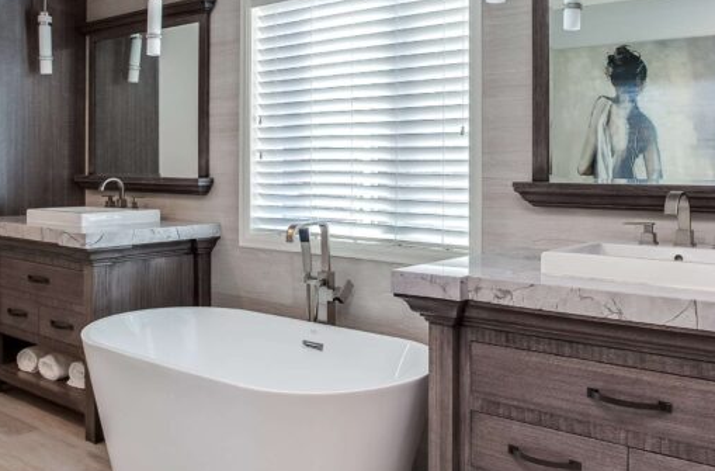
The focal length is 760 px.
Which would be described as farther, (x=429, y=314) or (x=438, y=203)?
(x=438, y=203)

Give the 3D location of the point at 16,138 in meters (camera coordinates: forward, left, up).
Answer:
(4.34, 1.92, 0.55)

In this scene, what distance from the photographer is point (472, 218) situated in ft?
9.34

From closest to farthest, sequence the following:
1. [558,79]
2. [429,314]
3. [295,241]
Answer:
[429,314] < [558,79] < [295,241]

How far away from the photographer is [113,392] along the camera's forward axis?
9.29 feet

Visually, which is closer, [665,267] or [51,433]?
[665,267]

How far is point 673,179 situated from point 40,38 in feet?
11.2

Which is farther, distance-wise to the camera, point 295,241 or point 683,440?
point 295,241

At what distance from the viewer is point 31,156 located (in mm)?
4418

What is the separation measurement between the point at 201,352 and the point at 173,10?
1806 millimetres

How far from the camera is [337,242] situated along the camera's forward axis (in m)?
3.31

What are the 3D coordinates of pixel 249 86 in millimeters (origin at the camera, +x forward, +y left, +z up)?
(3638, 514, 715)

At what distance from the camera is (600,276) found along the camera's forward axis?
2.00 meters

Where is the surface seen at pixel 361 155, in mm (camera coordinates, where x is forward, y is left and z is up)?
(3243, -20, 344)

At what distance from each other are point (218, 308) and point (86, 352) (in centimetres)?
77

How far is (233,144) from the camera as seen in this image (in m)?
3.74

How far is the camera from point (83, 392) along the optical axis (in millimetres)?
3552

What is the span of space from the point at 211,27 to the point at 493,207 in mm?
1863

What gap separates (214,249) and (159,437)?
51.8 inches

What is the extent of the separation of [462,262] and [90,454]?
6.37 feet

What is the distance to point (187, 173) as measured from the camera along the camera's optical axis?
3942mm

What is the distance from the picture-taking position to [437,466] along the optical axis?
2.17m

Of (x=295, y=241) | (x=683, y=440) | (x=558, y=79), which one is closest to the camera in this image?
(x=683, y=440)
